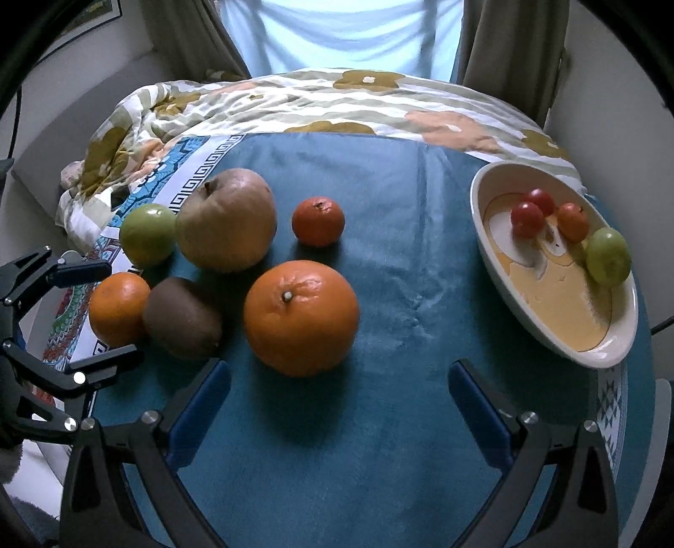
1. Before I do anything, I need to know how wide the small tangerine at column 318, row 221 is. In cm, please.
3.7 centimetres.
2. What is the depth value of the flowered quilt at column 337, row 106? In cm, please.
68.4 centimetres.
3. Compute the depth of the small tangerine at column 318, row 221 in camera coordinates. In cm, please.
16.5 centimetres.
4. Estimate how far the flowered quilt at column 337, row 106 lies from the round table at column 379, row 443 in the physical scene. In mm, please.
875 millimetres.
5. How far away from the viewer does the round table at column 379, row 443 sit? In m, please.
0.121 metres.
